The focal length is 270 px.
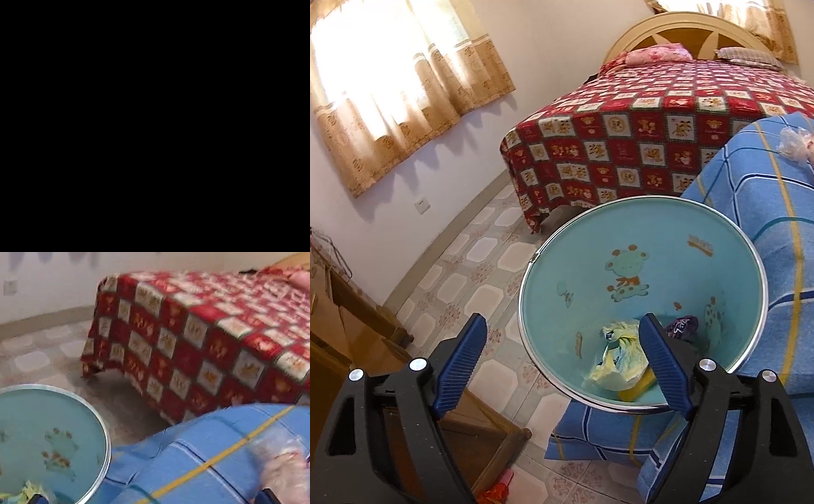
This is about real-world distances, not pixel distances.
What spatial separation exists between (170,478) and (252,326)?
2.003 ft

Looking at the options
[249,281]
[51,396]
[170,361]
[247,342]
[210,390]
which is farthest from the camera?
[249,281]

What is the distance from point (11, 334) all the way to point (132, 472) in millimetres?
1557

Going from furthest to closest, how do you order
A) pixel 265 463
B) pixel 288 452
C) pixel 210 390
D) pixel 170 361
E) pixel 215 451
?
pixel 170 361 > pixel 210 390 > pixel 215 451 > pixel 265 463 > pixel 288 452

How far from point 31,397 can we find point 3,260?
1.434 metres

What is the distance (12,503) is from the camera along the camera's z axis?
338 millimetres

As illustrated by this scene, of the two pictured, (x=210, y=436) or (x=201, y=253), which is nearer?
(x=210, y=436)

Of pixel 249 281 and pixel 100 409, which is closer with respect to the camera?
pixel 100 409

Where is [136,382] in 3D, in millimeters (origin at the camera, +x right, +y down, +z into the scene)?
(-73, 15, 1090)

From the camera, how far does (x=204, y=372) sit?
80.7 centimetres

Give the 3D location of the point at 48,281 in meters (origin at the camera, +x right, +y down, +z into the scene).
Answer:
(-0.692, -0.661, 1.653)

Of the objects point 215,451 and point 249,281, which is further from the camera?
point 249,281

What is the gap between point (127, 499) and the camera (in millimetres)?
233

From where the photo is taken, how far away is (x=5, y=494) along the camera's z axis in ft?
1.128

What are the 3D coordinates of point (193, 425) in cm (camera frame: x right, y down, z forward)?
(5.0, 6.0, 34.5)

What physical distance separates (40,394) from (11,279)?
4.814 feet

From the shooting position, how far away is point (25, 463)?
0.410 metres

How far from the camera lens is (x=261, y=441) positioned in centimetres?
29.8

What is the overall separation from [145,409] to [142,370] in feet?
0.932

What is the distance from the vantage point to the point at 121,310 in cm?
104.3

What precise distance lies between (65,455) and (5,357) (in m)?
1.307

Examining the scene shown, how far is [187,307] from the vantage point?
0.797 metres

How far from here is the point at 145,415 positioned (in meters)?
1.233
